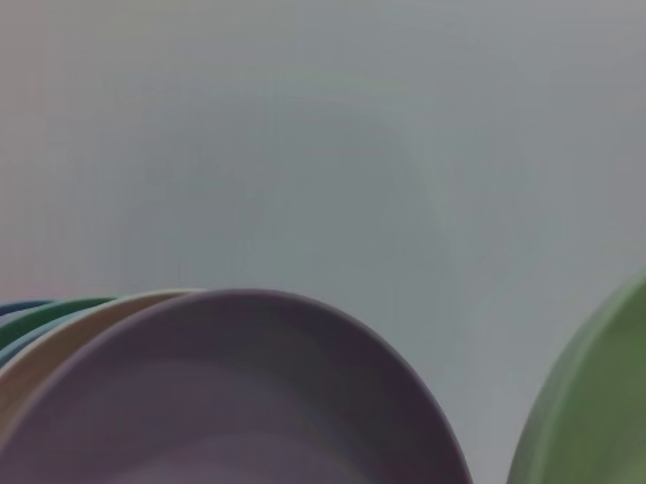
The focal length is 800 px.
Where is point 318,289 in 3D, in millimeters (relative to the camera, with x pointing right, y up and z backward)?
(-3, -30, -506)

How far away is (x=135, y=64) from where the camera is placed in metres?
0.467

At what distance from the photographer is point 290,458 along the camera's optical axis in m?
0.299

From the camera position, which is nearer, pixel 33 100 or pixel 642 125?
pixel 33 100

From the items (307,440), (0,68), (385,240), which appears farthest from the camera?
(385,240)

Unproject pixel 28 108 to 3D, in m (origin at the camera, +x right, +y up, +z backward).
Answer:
(-0.165, 0.075, -0.442)

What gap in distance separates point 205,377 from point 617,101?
43.9 cm

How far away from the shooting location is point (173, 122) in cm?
47.7

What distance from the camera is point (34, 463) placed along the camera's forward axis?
0.763 feet

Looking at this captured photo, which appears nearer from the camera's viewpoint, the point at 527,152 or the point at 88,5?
the point at 88,5

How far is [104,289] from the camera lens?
1.496ft

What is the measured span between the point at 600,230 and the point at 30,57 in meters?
0.400

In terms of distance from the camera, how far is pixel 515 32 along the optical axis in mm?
571

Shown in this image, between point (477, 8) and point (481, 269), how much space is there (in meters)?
0.182

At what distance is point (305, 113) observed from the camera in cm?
50.9

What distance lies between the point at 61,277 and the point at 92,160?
0.228 ft

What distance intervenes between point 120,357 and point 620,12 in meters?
0.502

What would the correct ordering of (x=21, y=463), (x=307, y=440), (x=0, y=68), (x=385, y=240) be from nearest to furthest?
(x=21, y=463), (x=307, y=440), (x=0, y=68), (x=385, y=240)

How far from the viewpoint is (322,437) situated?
12.03 inches

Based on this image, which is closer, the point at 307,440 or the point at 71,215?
the point at 307,440

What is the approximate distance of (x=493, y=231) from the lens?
55.7cm

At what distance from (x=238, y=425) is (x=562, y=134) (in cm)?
38.4

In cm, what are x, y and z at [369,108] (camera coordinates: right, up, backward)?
(3.1, 8.8, -52.6)
